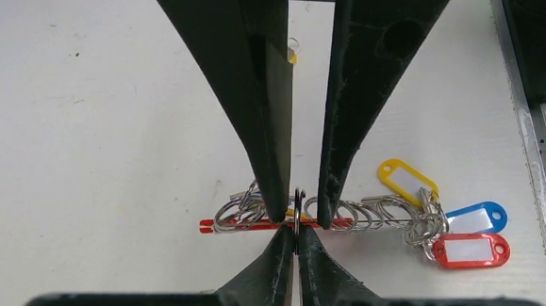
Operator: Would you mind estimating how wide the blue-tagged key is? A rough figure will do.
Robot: About 20 mm
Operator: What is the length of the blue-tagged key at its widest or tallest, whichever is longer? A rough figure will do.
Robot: About 38 mm
